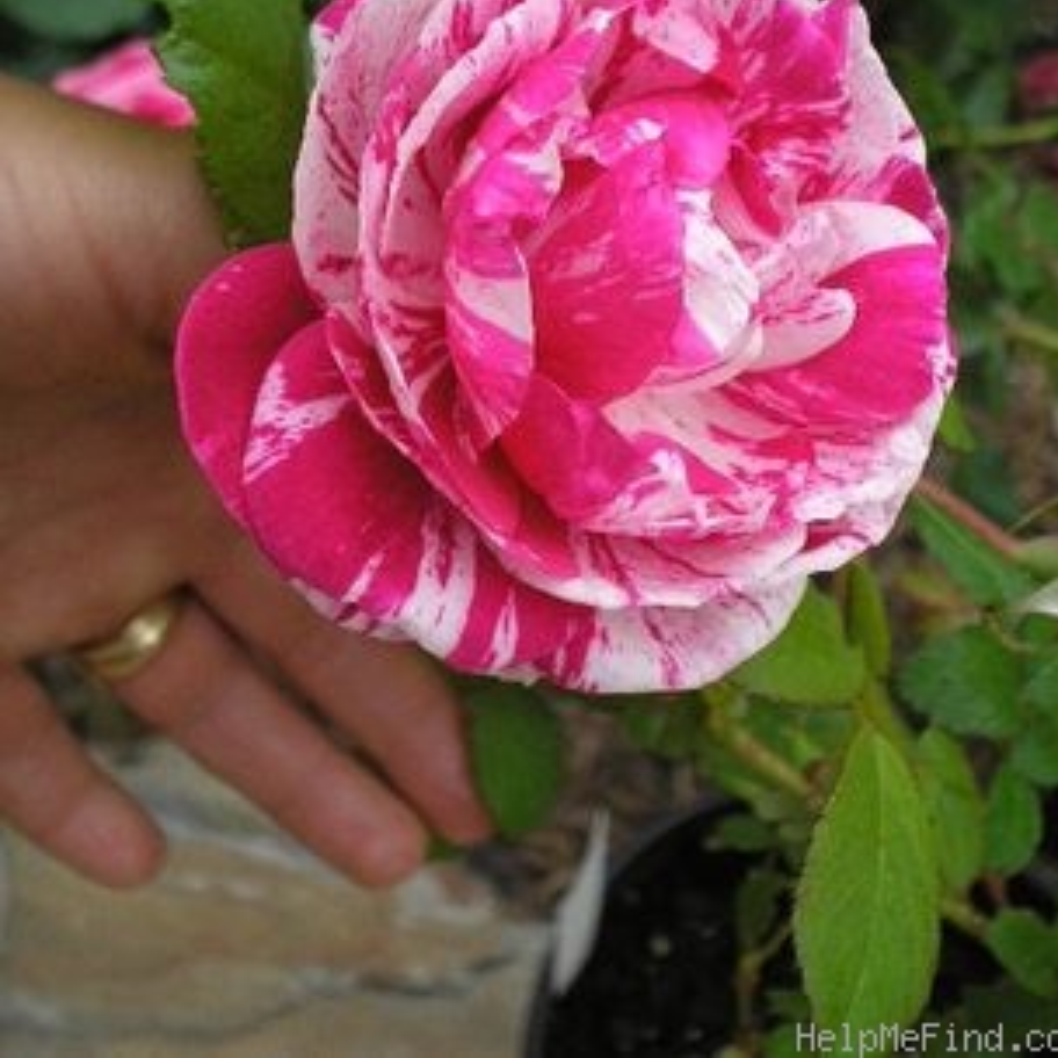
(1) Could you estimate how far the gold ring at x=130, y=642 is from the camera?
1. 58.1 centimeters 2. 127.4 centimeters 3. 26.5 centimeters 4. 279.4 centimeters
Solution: 1.
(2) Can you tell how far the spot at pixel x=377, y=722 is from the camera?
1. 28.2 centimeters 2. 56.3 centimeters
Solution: 2.
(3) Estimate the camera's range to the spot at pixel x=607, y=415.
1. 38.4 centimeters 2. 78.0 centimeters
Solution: 1.
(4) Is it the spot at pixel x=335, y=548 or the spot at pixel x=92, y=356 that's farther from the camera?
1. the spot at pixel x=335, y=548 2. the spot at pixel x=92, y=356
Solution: 2.
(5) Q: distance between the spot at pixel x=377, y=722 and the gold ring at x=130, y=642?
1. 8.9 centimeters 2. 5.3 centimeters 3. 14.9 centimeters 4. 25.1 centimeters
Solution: 2.
